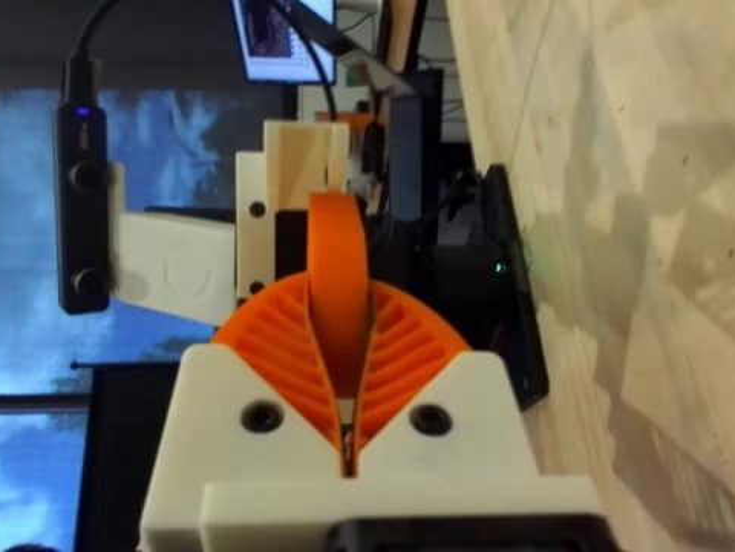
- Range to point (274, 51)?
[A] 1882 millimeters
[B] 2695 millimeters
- [A] 1882 millimeters
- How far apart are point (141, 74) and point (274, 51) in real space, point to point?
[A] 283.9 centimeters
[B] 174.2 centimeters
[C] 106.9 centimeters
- [C] 106.9 centimeters
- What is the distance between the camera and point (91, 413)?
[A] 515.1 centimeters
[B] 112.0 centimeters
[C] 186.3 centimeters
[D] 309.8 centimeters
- [C] 186.3 centimeters
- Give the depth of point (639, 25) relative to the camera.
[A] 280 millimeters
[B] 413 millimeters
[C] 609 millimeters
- [A] 280 millimeters
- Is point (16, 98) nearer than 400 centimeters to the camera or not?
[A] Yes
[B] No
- [A] Yes
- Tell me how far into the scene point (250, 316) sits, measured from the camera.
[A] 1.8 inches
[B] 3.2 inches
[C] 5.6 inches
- [C] 5.6 inches
